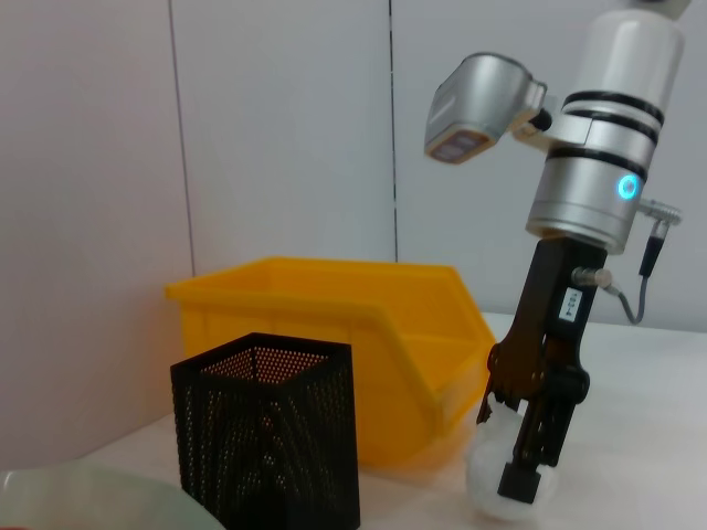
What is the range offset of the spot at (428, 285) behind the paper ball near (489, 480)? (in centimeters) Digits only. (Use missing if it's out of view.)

17.4

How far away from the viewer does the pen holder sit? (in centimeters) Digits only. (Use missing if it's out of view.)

32.8

